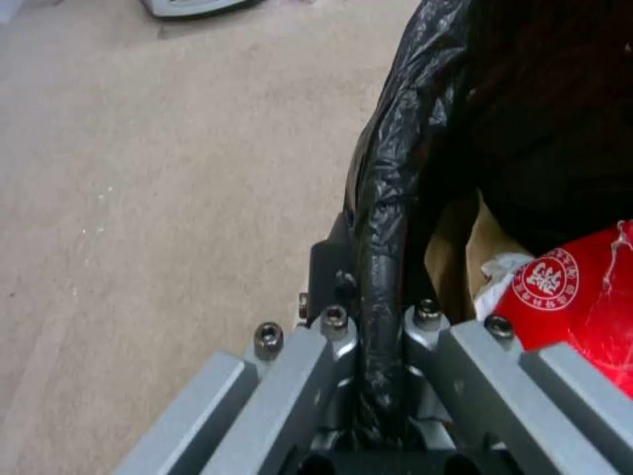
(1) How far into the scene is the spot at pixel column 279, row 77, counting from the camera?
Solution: 77.4 centimetres
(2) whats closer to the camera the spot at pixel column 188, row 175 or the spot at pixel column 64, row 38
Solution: The spot at pixel column 188, row 175
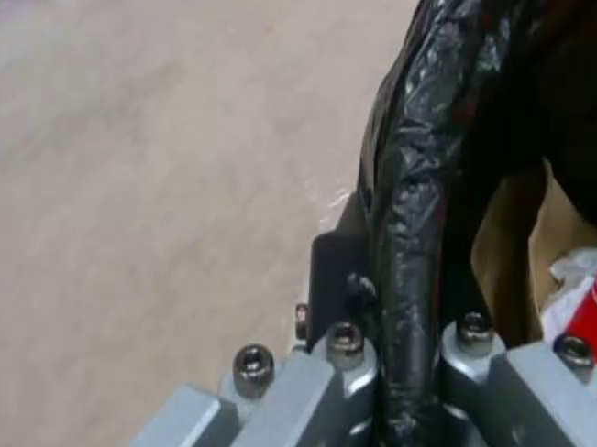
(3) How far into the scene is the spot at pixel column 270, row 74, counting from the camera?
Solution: 67.7 centimetres
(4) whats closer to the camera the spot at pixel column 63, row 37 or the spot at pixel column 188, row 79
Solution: The spot at pixel column 188, row 79
